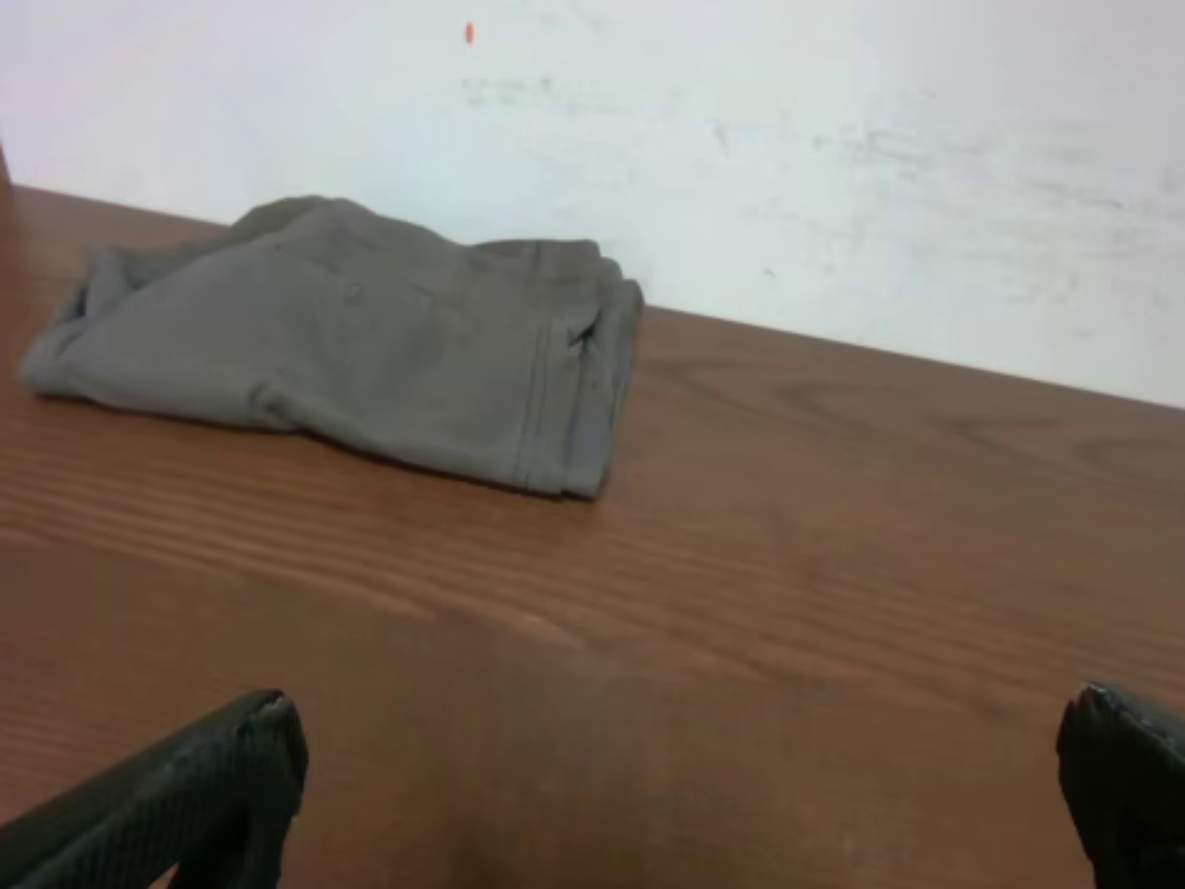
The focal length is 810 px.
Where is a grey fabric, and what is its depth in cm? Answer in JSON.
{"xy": [378, 337], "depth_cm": 43.2}
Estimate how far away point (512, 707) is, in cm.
29.1
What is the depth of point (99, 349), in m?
0.373
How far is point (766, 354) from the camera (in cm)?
57.4
